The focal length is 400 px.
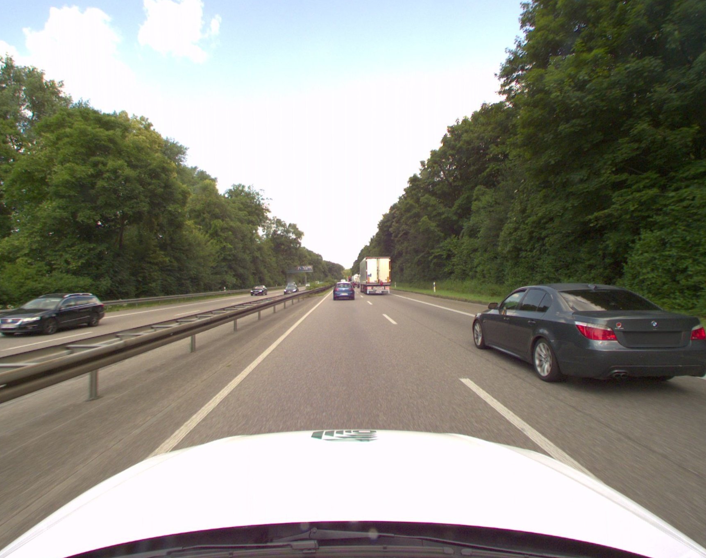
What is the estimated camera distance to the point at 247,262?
237 feet

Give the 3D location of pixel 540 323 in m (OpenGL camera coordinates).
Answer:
(2.84, -0.67, -6.19)

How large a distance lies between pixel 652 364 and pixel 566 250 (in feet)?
58.3

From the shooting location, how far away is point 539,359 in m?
6.28

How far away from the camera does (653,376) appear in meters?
4.28

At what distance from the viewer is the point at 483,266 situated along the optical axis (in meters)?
33.8

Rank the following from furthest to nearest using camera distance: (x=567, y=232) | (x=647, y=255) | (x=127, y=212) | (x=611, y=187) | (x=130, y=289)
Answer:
(x=130, y=289)
(x=127, y=212)
(x=567, y=232)
(x=611, y=187)
(x=647, y=255)

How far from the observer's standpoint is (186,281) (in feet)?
141

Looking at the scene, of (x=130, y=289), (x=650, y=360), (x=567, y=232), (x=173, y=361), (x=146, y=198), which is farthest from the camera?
(x=130, y=289)

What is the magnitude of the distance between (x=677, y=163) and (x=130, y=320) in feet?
85.1

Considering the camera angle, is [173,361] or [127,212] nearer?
[173,361]

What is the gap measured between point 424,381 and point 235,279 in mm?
57805

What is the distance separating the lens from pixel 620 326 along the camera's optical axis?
15.3 ft

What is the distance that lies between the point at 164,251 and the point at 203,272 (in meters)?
7.38

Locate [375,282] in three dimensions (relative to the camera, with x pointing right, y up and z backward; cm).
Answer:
(219, -36, -4108)

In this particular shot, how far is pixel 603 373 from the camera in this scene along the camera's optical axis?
15.7 ft

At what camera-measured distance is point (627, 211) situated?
1605 cm

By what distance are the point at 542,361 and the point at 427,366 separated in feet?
5.85

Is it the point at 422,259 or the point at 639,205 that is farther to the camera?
the point at 422,259

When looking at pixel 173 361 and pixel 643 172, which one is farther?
pixel 643 172

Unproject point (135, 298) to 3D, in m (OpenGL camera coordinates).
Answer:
(-19.96, -1.81, -35.47)

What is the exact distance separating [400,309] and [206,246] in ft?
123

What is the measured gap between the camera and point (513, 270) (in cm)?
2669
